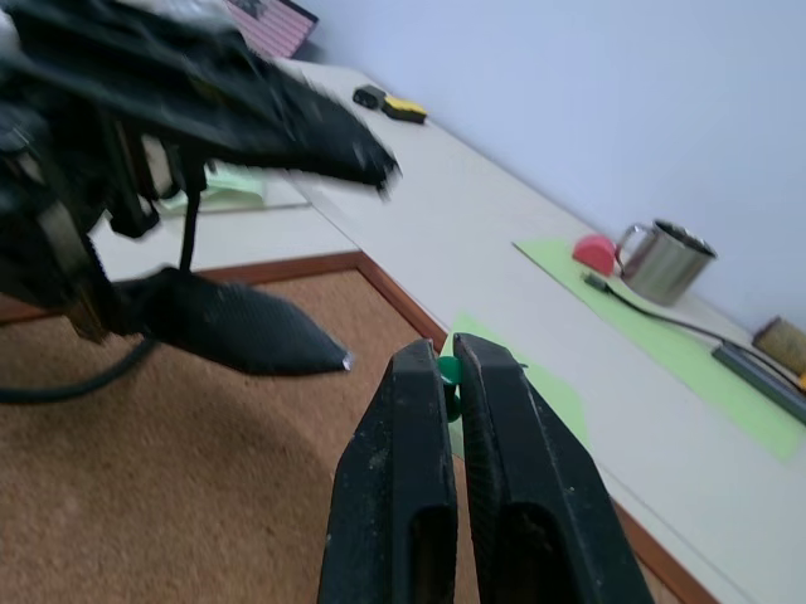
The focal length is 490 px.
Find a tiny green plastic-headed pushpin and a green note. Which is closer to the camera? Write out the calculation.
Tiny green plastic-headed pushpin: at (455, 380), depth ≈ 9.1 cm
Green note: at (681, 352), depth ≈ 45.3 cm
Compare the depths: 9.1 < 45.3
Closer to the camera: tiny green plastic-headed pushpin
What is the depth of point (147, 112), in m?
0.100
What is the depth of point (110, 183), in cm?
13.0
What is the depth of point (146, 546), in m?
0.160
